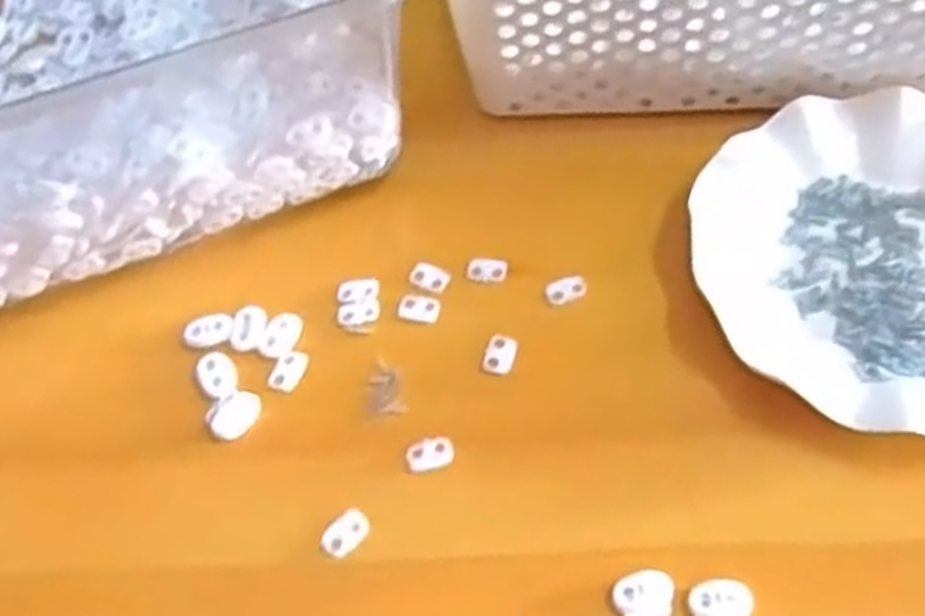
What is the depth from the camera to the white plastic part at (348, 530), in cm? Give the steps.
Edge pixels: (325, 553), (365, 514)
Actual span parallel to the image plane ≈ 2.3 cm
Apparent span = √((365 − 325)² + (553 − 514)²) = 56 px
Focal length ≈ 1090 px
Depth = focal length × actual span ÷ apparent span = 1090 × 2.3 ÷ 56 = 44.8 cm
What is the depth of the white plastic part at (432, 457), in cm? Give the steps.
Edge pixels: (404, 454), (455, 454)
Actual span parallel to the image plane ≈ 2.2 cm
Apparent span = 455 − 404 = 51 px
Depth = focal length × actual span ÷ apparent span = 1090 × 2.2 ÷ 51 = 47.0 cm
